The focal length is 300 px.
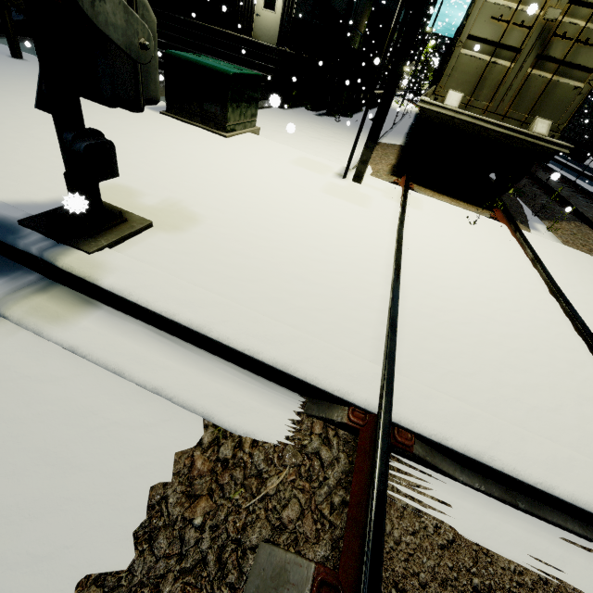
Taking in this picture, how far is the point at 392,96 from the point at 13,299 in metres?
5.34

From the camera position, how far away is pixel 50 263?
2203mm

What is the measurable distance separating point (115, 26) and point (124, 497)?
2.61 m

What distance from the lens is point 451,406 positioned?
200 cm

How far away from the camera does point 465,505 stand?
5.73ft

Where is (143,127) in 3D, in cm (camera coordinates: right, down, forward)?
(-257, -284, 498)

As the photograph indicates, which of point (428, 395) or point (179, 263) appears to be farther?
point (179, 263)

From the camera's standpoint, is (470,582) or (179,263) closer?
(470,582)

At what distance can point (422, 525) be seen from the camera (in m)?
1.61

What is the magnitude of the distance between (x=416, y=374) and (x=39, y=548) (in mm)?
2246

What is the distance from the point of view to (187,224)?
3.00 metres

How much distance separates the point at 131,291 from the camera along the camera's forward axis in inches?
82.6

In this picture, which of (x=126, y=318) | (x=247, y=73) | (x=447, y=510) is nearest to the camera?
(x=447, y=510)

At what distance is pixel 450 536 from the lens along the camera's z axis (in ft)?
5.27

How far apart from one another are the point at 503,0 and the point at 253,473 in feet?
25.9

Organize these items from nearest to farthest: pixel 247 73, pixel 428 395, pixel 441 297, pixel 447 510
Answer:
pixel 447 510
pixel 428 395
pixel 441 297
pixel 247 73

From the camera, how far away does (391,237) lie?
155 inches

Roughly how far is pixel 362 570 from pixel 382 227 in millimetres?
3733

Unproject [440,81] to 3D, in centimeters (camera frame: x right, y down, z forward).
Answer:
(285, -425, 586)

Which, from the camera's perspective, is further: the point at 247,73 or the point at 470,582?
the point at 247,73

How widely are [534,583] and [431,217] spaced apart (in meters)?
4.60

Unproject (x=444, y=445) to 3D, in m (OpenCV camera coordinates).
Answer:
(0.91, 0.92, 1.83)

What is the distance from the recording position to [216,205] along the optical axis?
3.46 meters
